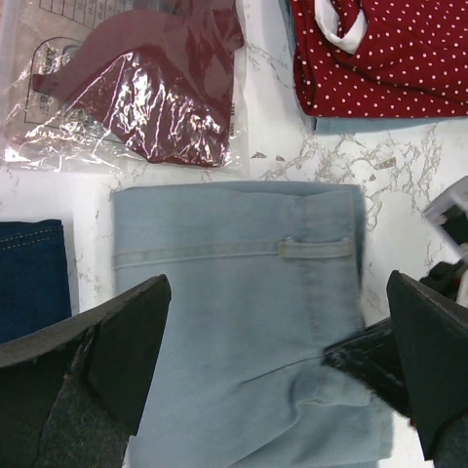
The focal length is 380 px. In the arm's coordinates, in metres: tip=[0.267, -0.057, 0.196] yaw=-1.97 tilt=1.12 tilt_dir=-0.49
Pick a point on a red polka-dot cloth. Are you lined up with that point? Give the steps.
Red polka-dot cloth: at (426, 60)
Going straight down, the gripper lands at: (244, 305)
Offset right in the image ≈ 0.157 m
Offset up in the image ≈ 0.216 m
Image right, in the arm's axes = (cos(yaw), sin(yaw)) = (cos(-1.97), sin(-1.97)) = (-0.389, -0.921)
Image up, in the arm's axes = (-sin(yaw), cos(yaw)) = (0.921, -0.389)
Move = offset right * image right + offset up * image up = 0.157 * (-0.389, -0.921) + 0.216 * (0.921, -0.389) = (0.138, -0.229) m
New position = tip + move = (0.267, -0.057) + (0.138, -0.229) = (0.405, -0.286) m
Length of the move = sqrt(0.138^2 + (-0.229)^2) = 0.267 m
Lined up (within 0.02 m)? 0.267 >= 0.02, so no
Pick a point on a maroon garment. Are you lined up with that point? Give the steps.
Maroon garment: at (151, 73)
Going straight down, the gripper lands at: (244, 305)
Offset right in the image ≈ -0.080 m
Offset up in the image ≈ 0.182 m
Image right, in the arm's axes = (cos(yaw), sin(yaw)) = (cos(-1.97), sin(-1.97)) = (-0.389, -0.921)
Image up, in the arm's axes = (-sin(yaw), cos(yaw)) = (0.921, -0.389)
Move = offset right * image right + offset up * image up = -0.080 * (-0.389, -0.921) + 0.182 * (0.921, -0.389) = (0.199, 0.003) m
New position = tip + move = (0.267, -0.057) + (0.199, 0.003) = (0.466, -0.054) m
Length of the move = sqrt(0.199^2 + 0.003^2) = 0.199 m
Lined up (within 0.02 m)? 0.199 >= 0.02, so no
